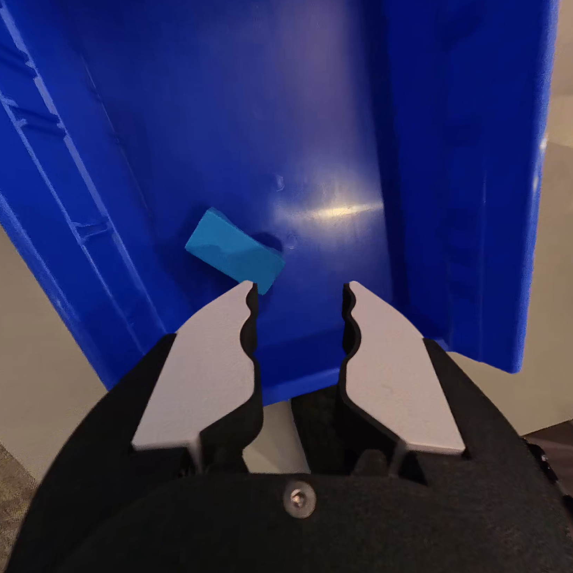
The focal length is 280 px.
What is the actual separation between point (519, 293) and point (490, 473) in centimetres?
12.7

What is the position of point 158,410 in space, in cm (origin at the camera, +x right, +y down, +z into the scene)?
(-3.1, 3.0, 6.9)

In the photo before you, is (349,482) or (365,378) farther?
(365,378)

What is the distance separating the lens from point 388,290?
244 millimetres

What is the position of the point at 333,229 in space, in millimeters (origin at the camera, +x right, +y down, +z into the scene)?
(39, -44, 223)

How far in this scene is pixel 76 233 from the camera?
0.134 meters

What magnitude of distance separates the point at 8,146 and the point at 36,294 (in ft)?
0.458

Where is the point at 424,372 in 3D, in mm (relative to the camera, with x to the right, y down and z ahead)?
(40, 25, 77)

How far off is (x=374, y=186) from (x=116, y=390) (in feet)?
0.682

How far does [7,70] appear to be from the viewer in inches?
4.85

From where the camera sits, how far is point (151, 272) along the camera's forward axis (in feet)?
0.621

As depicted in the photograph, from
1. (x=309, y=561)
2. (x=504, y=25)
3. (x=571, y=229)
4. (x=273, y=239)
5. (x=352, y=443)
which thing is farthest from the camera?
(x=571, y=229)

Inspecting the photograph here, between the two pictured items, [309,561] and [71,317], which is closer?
[309,561]

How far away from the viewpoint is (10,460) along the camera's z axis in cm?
111.3

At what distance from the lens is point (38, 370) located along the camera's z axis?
233 mm

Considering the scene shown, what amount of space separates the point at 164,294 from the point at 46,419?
16.8 centimetres

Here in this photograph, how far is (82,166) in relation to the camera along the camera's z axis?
150 mm

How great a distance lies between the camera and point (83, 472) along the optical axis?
0.057 meters

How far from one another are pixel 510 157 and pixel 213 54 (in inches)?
6.99

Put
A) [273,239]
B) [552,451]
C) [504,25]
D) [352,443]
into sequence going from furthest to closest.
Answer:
[552,451] > [273,239] > [504,25] > [352,443]

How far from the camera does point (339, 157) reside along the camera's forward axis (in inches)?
8.16

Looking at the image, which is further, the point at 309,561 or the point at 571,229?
the point at 571,229

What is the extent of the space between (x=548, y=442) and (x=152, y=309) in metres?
0.552
